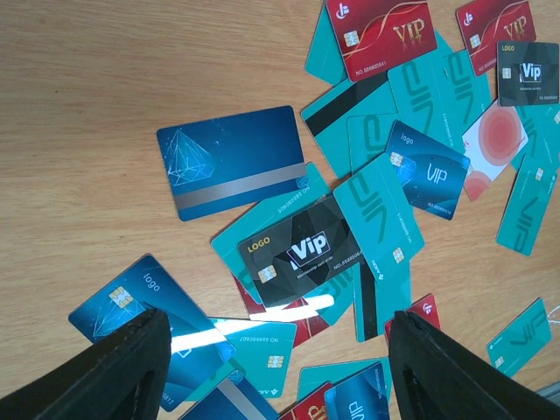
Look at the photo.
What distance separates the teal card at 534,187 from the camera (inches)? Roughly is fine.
About 12 in.
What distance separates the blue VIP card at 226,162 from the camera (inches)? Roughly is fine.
About 8 in.
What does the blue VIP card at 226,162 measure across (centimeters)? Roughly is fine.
About 5 cm, judging by the image.
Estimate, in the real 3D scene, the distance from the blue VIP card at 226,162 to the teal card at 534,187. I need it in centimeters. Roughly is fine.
approx 29 cm
